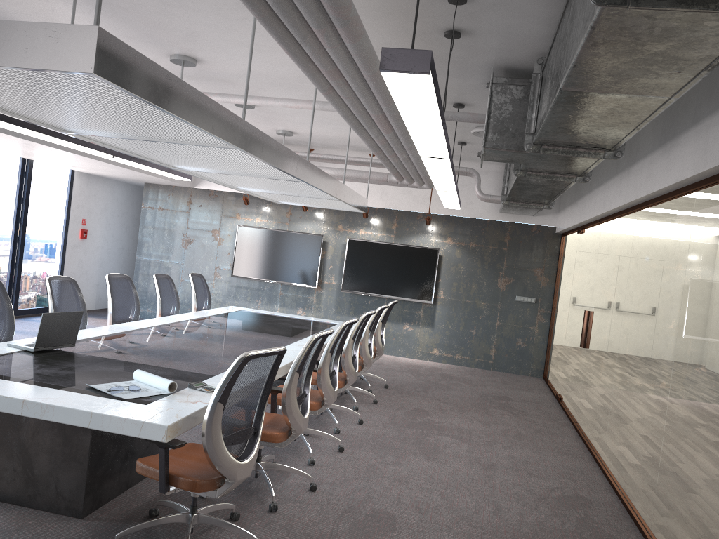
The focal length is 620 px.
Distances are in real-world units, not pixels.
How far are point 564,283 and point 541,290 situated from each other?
0.86 m

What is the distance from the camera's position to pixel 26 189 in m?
9.92

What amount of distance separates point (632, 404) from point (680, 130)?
2.19 m

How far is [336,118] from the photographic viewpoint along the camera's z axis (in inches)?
307

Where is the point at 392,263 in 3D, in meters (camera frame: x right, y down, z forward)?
(0.58, -0.10, 10.74)

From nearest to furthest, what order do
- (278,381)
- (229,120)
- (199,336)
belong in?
(229,120) < (199,336) < (278,381)

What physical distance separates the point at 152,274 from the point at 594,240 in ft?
26.0

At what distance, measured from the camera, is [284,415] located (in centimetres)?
410

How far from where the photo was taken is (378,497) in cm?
441

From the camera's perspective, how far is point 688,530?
3.59 meters

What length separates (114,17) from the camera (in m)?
5.00

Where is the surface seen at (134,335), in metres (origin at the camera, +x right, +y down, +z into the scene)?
(-1.99, 0.58, 5.50)

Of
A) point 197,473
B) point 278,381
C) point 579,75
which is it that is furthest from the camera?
point 278,381

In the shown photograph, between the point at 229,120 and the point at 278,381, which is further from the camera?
the point at 278,381

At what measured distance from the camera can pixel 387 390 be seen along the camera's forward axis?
8.00 meters

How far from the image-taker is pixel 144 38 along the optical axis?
5.46 m

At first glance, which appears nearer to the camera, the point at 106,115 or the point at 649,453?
the point at 106,115

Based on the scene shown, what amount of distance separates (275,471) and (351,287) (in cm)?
633

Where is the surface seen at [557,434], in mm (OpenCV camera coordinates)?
(2175, 1806, 6829)

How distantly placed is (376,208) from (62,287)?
6.17 m

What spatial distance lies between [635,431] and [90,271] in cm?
1013

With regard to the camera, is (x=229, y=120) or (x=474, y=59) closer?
(x=229, y=120)

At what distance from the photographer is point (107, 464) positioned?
12.3ft
